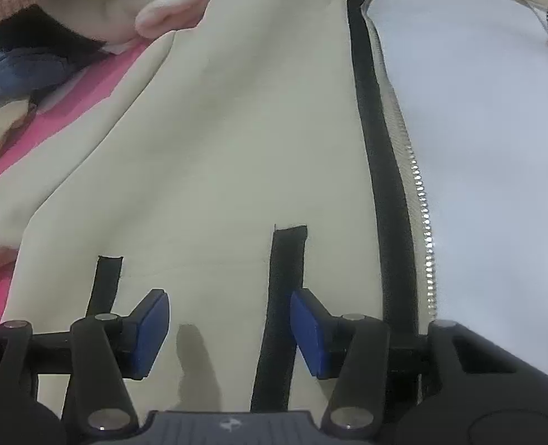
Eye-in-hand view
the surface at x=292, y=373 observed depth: 13.7 centimetres
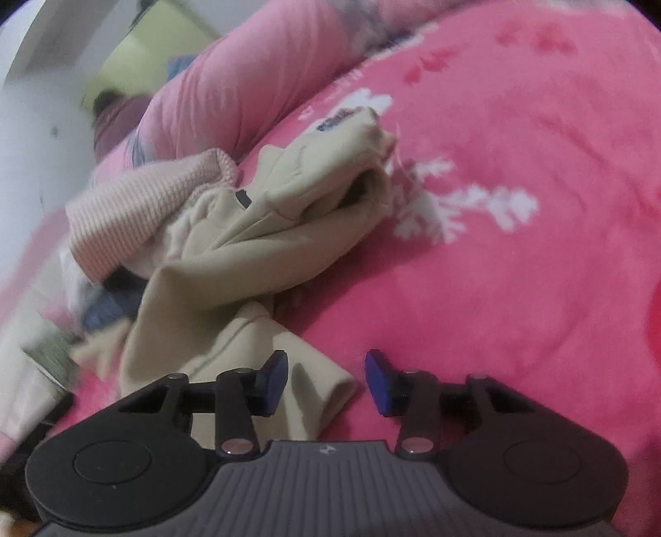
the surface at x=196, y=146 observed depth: 62.2 centimetres
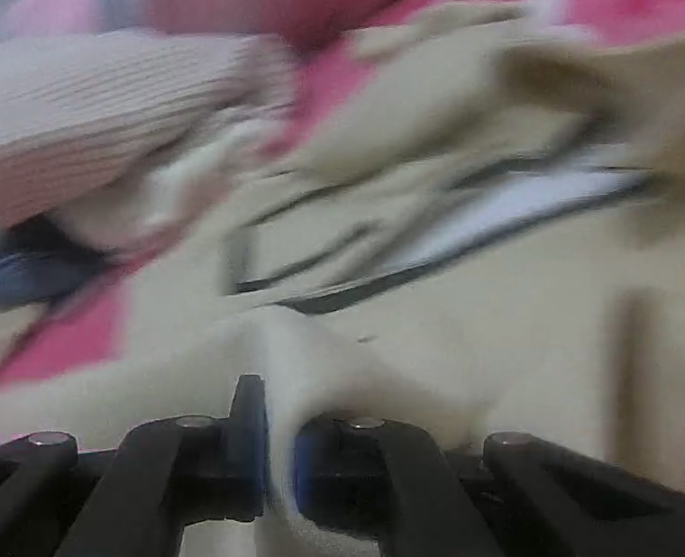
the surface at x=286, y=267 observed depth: 50.1 centimetres
